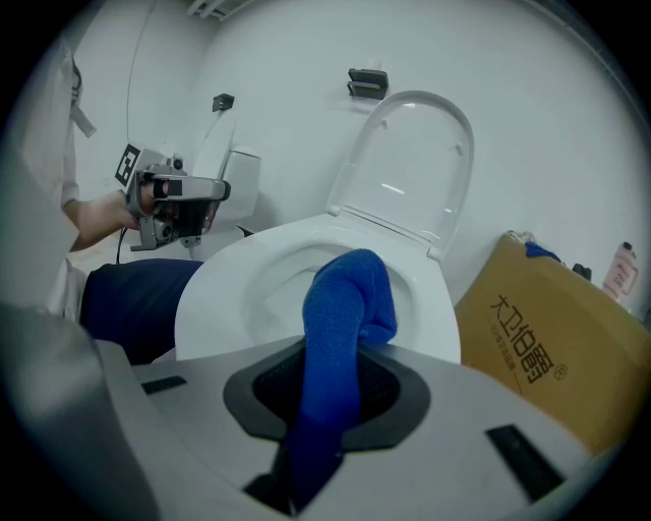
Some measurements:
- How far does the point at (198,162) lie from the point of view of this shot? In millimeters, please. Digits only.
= 596
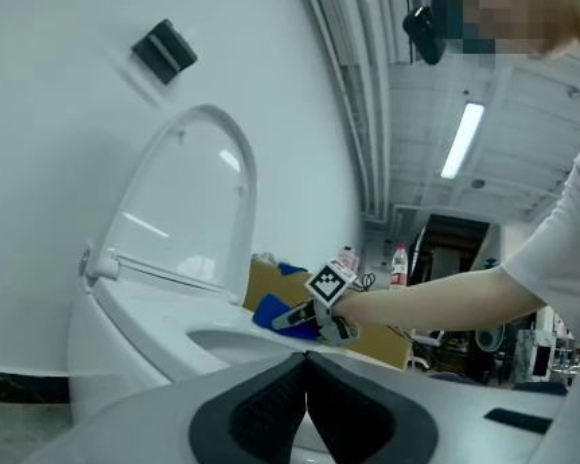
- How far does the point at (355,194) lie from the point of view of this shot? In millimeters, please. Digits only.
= 3076
